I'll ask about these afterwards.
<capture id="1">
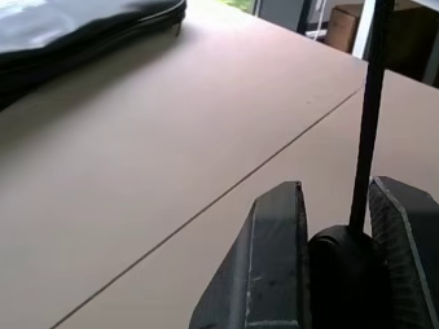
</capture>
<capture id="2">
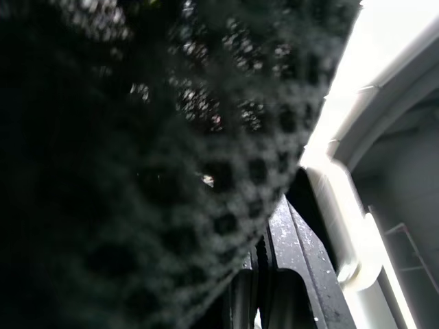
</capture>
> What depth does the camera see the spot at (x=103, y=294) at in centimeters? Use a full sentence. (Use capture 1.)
The camera is separated from the spot at (x=103, y=294) by 25.7 cm.
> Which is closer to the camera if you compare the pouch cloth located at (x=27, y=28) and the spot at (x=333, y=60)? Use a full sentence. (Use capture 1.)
Between the pouch cloth located at (x=27, y=28) and the spot at (x=333, y=60), the one closer to the camera is the pouch cloth located at (x=27, y=28).
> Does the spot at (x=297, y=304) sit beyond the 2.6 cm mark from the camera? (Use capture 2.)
Yes.
